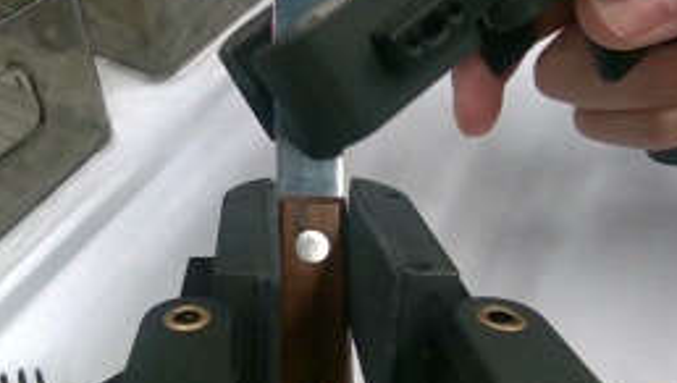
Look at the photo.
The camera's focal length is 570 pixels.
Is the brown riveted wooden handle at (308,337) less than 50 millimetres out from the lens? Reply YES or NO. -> NO
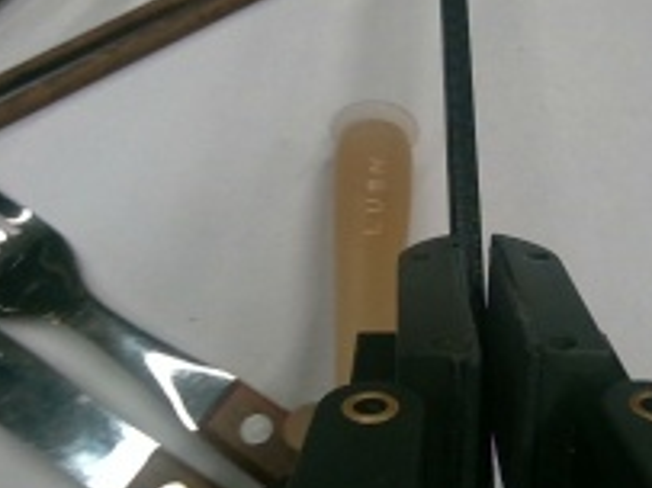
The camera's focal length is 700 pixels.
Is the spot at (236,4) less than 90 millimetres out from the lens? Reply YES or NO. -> NO
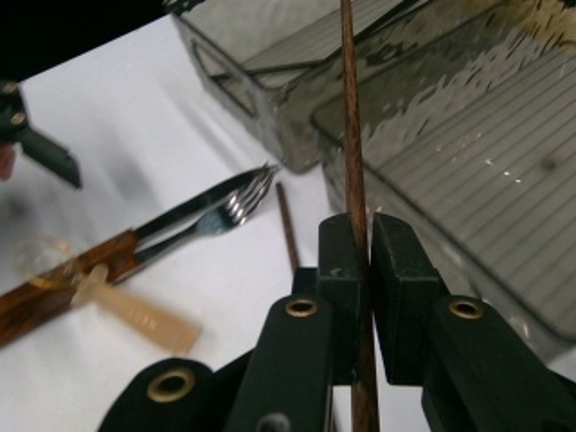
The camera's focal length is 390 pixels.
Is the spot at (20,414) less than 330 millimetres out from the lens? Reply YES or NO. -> YES
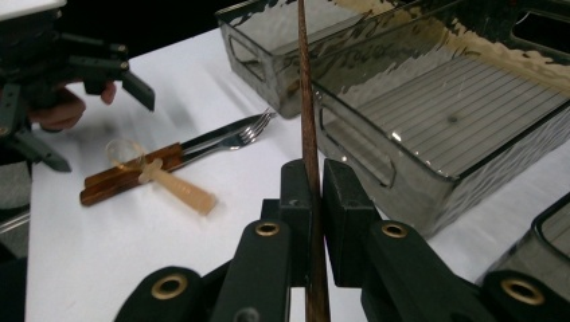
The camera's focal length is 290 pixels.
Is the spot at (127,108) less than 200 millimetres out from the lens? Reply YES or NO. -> NO
